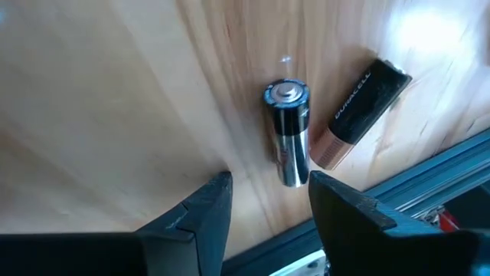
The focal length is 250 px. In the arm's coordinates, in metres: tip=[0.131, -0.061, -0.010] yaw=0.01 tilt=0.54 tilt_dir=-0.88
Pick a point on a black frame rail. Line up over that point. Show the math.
Black frame rail: at (428, 176)
Where the gripper would land: (266, 168)
Offset right in the image ≈ 0.137 m
Offset up in the image ≈ -0.064 m
Image right, in the arm's axes = (cos(yaw), sin(yaw)) = (cos(0.01), sin(0.01)) = (1.000, 0.010)
Image up, in the arm's axes = (-sin(yaw), cos(yaw)) = (-0.010, 1.000)
Move = offset right × image right + offset up × image up = 0.137 × (1.000, 0.010) + (-0.064) × (-0.010, 1.000) = (0.138, -0.063) m
Goal = tip + move = (0.131, -0.061) + (0.138, -0.063) = (0.269, -0.124) m
Length of the move = √(0.138² + (-0.063)²) = 0.152 m
Already lined up (within 0.02 m)? 0.152 ≥ 0.02, so no
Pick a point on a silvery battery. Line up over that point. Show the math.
Silvery battery: at (288, 131)
Where the gripper would land: (266, 168)
Offset right in the image ≈ 0.002 m
Offset up in the image ≈ 0.030 m
Image right, in the arm's axes = (cos(yaw), sin(yaw)) = (cos(0.01), sin(0.01)) = (1.000, 0.010)
Image up, in the arm's axes = (-sin(yaw), cos(yaw)) = (-0.010, 1.000)
Move = offset right × image right + offset up × image up = 0.002 × (1.000, 0.010) + 0.030 × (-0.010, 1.000) = (0.002, 0.030) m
Goal = tip + move = (0.131, -0.061) + (0.002, 0.030) = (0.133, -0.031) m
Length of the move = √(0.002² + 0.030²) = 0.030 m
Already lined up (within 0.02 m)? 0.030 ≥ 0.02, so no
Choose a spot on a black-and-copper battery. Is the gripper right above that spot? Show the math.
Black-and-copper battery: at (359, 111)
Where the gripper would land: (266, 168)
Offset right in the image ≈ 0.034 m
Offset up in the image ≈ 0.030 m
Image right, in the arm's axes = (cos(yaw), sin(yaw)) = (cos(0.01), sin(0.01)) = (1.000, 0.010)
Image up, in the arm's axes = (-sin(yaw), cos(yaw)) = (-0.010, 1.000)
Move = offset right × image right + offset up × image up = 0.034 × (1.000, 0.010) + 0.030 × (-0.010, 1.000) = (0.034, 0.030) m
Goal = tip + move = (0.131, -0.061) + (0.034, 0.030) = (0.165, -0.031) m
Length of the move = √(0.034² + 0.030²) = 0.045 m
Lined up (within 0.02 m)? 0.045 ≥ 0.02, so no
